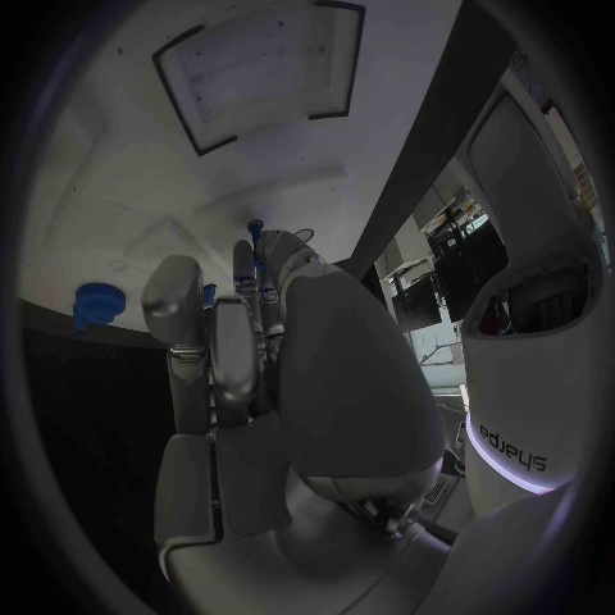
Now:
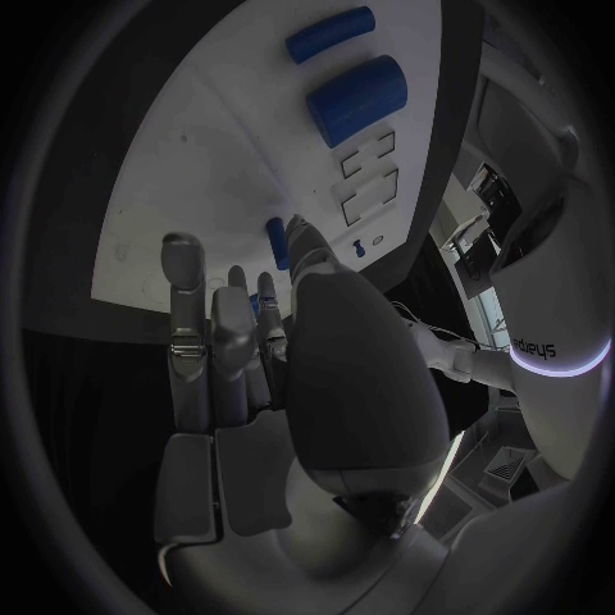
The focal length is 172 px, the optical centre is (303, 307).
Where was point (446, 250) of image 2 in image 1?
[386, 283]
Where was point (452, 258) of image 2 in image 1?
[391, 292]
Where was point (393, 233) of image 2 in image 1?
[333, 236]
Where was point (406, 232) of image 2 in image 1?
[353, 242]
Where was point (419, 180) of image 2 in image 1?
[398, 146]
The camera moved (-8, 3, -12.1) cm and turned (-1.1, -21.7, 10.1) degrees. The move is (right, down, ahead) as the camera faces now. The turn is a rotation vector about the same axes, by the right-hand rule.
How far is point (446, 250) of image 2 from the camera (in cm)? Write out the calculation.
In image 1: (386, 283)
Lens distortion: too large to triangulate
Estimated depth ≈ 128.4 cm
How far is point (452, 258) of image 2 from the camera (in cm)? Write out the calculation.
In image 1: (391, 292)
Lens distortion: too large to triangulate
Estimated depth ≈ 132.4 cm
